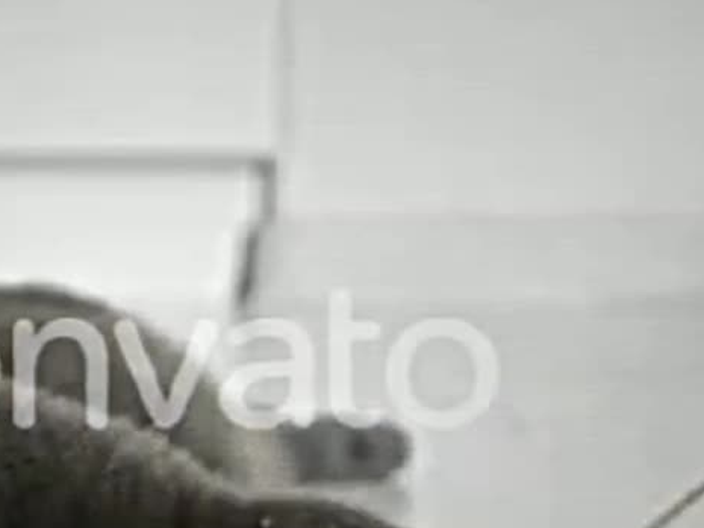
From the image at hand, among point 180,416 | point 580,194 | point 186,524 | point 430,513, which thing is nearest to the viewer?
point 186,524

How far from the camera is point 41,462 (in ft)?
3.43

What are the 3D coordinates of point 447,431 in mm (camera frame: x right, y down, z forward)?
(71, 126, 1996)

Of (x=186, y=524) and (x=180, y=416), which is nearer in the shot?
(x=186, y=524)

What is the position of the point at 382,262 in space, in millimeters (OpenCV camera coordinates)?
(31, -1, 2735)

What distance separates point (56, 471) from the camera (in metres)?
1.04

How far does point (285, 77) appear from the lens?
8.74ft

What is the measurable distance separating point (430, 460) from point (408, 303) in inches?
34.3

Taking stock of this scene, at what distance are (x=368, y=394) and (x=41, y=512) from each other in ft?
3.44

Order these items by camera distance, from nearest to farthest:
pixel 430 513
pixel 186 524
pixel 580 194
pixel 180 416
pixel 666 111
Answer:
pixel 186 524 < pixel 180 416 < pixel 430 513 < pixel 666 111 < pixel 580 194

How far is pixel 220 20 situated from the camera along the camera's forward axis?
103 inches

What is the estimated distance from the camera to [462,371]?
248 cm

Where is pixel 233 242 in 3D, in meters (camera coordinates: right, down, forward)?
(-0.12, -0.02, 2.82)

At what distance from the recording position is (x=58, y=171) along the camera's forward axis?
2.81 m

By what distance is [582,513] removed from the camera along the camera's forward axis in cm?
161

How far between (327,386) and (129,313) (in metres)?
0.61

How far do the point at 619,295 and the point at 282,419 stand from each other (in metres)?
0.99

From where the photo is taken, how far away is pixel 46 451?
105cm

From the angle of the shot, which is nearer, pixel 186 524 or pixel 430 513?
pixel 186 524

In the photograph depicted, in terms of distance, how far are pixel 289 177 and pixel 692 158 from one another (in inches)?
23.5

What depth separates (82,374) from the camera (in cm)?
127

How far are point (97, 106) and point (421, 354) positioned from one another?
1.69 ft

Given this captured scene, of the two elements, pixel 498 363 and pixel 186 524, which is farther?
pixel 498 363
